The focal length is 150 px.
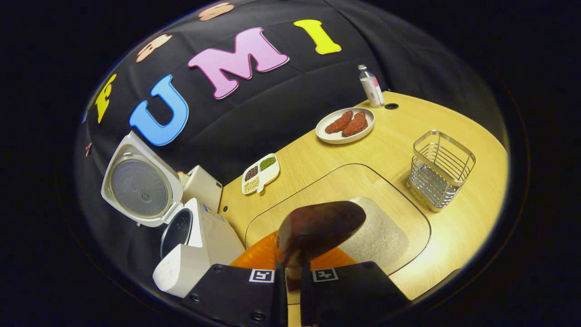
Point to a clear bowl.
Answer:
[411,205]

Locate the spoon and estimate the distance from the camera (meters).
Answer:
[317,229], 0.062 meters

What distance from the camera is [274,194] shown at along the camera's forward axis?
0.391m

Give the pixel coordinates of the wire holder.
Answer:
[440,170]

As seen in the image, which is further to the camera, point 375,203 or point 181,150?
point 181,150

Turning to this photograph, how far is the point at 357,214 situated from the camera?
0.069m

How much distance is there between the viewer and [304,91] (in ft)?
1.834

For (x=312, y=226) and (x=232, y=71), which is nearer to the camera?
(x=312, y=226)

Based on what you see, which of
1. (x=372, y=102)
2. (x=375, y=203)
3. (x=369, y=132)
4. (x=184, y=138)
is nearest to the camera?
(x=375, y=203)

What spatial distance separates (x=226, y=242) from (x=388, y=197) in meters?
0.315

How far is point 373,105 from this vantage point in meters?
0.431

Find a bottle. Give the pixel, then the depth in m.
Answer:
(371, 88), 0.374 m

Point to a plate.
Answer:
[332, 137]

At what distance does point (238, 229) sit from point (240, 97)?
1.776 feet

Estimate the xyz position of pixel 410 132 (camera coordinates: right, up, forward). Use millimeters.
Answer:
(318, 107, 279)

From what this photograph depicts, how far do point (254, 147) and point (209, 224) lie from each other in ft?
1.529

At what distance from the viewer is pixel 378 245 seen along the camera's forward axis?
0.164 meters

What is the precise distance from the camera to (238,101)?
0.503 metres

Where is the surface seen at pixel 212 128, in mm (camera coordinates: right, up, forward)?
(-335, 185, 526)

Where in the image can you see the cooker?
[200, 245]

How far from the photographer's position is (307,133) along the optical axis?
55.8 cm

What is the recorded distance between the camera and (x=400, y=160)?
0.829 ft

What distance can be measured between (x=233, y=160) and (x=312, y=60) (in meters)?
0.649
